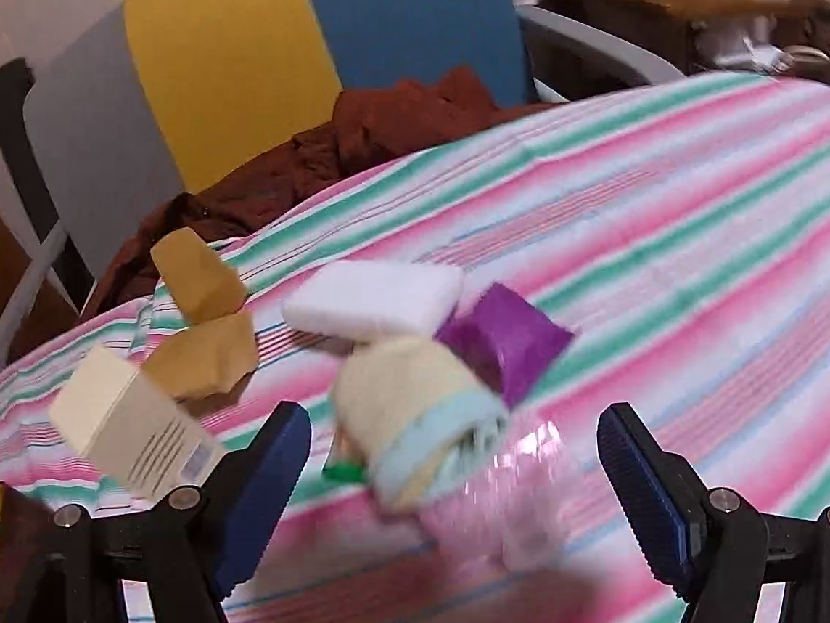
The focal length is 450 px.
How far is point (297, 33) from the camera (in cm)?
69.1
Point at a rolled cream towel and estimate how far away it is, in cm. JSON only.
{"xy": [425, 417], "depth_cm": 14.6}
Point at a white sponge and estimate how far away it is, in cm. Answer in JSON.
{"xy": [376, 297], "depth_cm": 23.5}
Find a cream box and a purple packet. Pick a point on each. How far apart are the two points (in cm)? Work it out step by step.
Cream box: pixel (128, 430), depth ~ 14.9 cm
Purple packet: pixel (506, 340), depth ~ 21.0 cm
Gap in the image plane ~ 17.0 cm
Depth gap = 21.0 - 14.9 = 6.1 cm
Total distance = sqrt(gap in the image plane**2 + depth gap**2) = sqrt(17.0**2 + 6.1**2) = 18.1 cm
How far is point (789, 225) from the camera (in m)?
0.248
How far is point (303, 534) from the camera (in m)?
0.186
